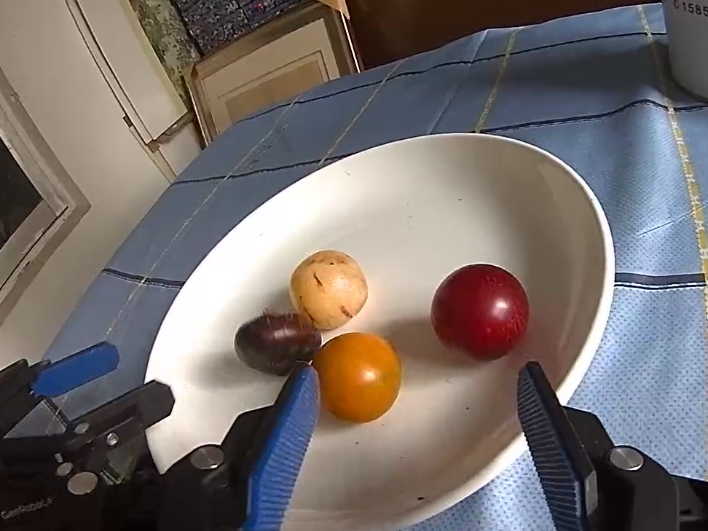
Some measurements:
Q: Suppose the pale yellow fruit @ column 329, row 289 and the red apple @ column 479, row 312 swapped positions. From the camera's view, which side of the pale yellow fruit @ column 329, row 289 would the red apple sit on, left or right?
(a) left
(b) right
A: a
Q: If the image's left-right axis were reversed, which side of the red apple would the pale yellow fruit @ column 329, row 289 be on: left or right?
(a) left
(b) right
A: b
